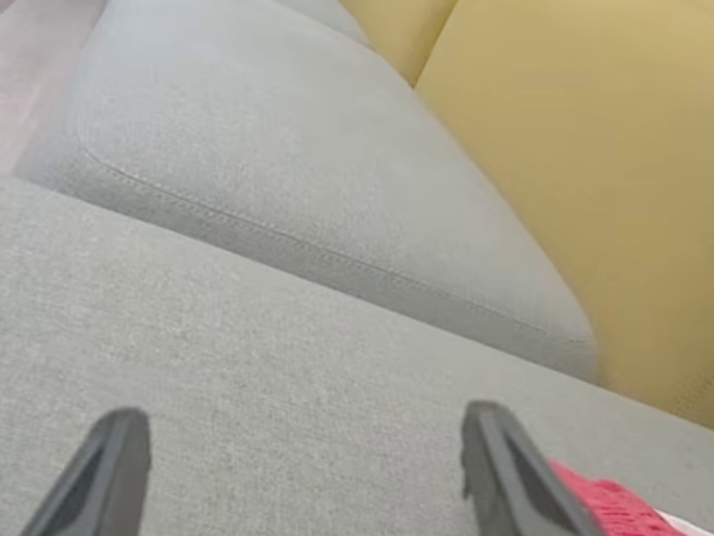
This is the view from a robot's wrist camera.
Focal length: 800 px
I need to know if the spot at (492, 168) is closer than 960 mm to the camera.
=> no
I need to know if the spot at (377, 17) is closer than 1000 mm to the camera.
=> no
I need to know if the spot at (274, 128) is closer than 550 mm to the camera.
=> no
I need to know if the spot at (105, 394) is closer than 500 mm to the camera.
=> yes
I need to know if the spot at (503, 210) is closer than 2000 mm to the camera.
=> yes
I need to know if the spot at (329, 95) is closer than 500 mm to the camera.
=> no
